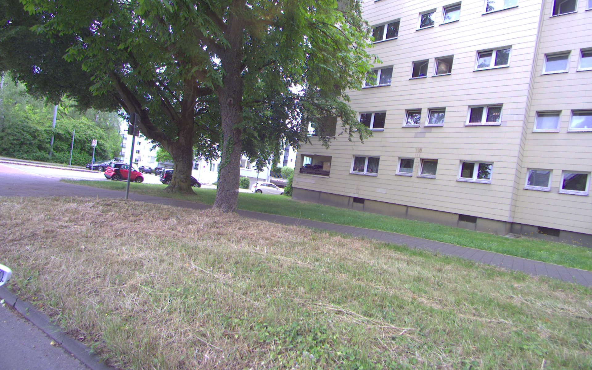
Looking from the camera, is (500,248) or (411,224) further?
(411,224)

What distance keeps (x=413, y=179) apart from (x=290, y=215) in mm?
8212

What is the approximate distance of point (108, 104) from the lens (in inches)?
614

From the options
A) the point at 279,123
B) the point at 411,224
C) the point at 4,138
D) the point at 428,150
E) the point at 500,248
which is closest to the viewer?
the point at 500,248

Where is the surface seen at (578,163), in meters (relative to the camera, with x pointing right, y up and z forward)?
(12.31, 1.27, 13.31)

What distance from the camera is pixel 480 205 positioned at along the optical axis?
14.4m

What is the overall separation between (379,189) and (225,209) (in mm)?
12130

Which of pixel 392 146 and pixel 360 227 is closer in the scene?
pixel 360 227

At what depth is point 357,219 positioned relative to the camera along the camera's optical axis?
13147 mm

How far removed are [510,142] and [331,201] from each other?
33.4 ft

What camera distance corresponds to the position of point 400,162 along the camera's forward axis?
57.2 feet

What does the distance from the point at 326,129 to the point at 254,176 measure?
34.8 m

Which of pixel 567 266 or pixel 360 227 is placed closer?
pixel 567 266

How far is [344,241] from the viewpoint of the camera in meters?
6.89

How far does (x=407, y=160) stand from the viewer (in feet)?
57.5

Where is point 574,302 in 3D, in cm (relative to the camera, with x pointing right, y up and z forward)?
(416, -157, 456)

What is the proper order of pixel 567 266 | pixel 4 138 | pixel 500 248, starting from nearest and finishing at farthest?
pixel 567 266
pixel 500 248
pixel 4 138

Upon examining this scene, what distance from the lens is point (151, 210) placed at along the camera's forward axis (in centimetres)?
812

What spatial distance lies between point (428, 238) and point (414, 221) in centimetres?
552

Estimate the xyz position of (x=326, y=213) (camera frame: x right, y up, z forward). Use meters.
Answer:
(1.40, -0.93, 14.86)

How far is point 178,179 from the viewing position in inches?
604

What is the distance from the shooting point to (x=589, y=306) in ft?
14.4

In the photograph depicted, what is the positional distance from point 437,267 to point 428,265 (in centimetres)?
18
